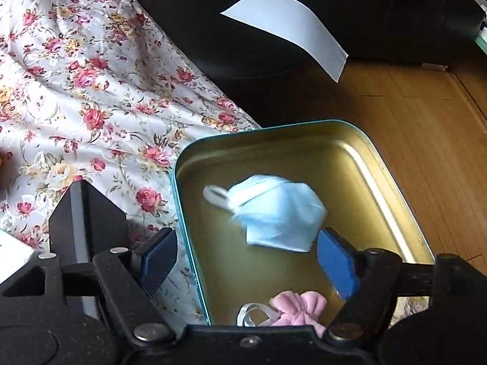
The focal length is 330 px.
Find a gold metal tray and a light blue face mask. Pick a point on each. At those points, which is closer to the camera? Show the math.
Gold metal tray: pixel (329, 155), depth: about 32.6 cm
Light blue face mask: pixel (280, 213), depth: about 23.7 cm
Compare the depths: 23.7 < 32.6
Answer: light blue face mask
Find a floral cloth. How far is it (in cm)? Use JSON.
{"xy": [41, 55], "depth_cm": 32.8}
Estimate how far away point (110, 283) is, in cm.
7.5
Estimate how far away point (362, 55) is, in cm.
97.2
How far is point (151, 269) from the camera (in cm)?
10.5
